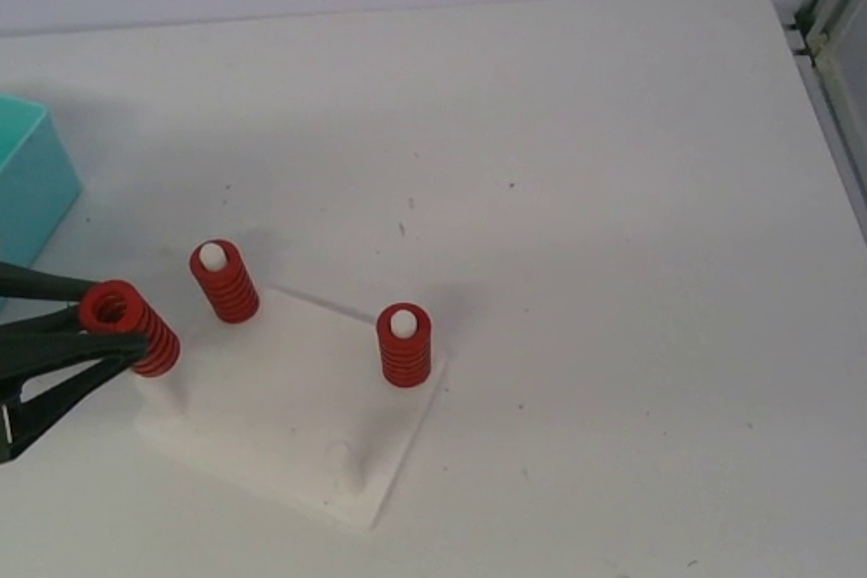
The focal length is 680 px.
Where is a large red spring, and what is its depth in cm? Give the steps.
Location: (405, 322)
Edges: (379, 345), (430, 345)
Size in the image = 430 - 379 = 51 px
Real size ~ 2.8 cm
Distance from the camera = focal length * real size / size in the image = 680 * 2.8 / 51 = 37.3 cm
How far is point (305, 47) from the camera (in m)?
0.570
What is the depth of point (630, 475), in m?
0.400
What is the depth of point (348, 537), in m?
0.392
